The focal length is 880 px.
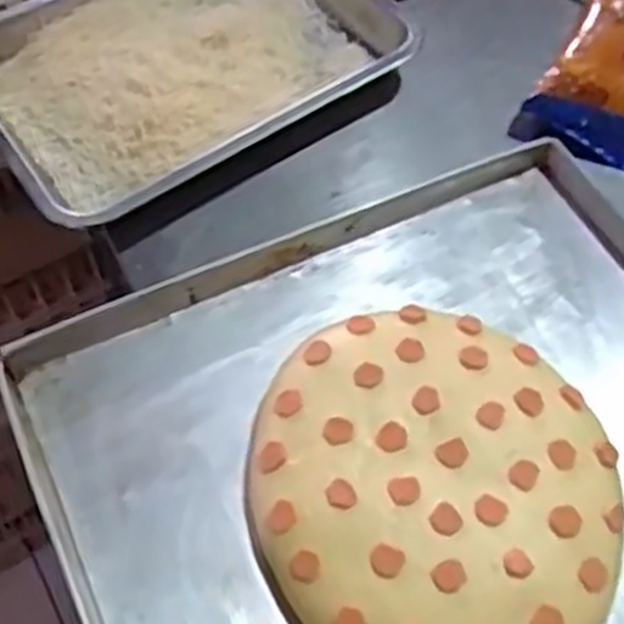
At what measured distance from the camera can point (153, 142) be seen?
27.85 inches

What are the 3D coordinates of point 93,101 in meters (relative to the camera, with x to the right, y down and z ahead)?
(-0.189, -0.182, 0.748)

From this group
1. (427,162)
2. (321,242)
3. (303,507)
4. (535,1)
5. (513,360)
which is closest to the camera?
(303,507)

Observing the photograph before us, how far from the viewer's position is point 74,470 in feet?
1.857

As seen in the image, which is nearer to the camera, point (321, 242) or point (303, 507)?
point (303, 507)

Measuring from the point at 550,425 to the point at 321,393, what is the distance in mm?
144

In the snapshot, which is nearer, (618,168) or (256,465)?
(256,465)

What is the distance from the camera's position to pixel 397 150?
2.372 feet

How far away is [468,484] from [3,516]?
93.6 centimetres

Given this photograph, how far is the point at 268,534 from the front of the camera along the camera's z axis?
0.529 metres

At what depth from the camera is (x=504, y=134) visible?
751 mm

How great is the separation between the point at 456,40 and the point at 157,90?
0.945 feet

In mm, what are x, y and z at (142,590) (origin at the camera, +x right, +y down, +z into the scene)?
(-98, 161, 528)

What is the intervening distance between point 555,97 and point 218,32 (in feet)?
1.018

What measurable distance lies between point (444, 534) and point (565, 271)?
0.235 metres

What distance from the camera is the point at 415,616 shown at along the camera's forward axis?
49.9cm

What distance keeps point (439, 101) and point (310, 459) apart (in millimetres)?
368

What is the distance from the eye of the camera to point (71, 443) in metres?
0.580

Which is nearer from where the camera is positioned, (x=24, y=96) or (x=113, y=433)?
(x=113, y=433)

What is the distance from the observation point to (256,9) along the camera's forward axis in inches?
32.46

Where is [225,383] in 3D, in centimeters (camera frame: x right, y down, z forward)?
(-5.9, 4.8, 60.5)

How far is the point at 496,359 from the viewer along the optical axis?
0.579 m

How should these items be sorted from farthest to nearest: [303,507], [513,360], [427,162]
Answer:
[427,162] → [513,360] → [303,507]
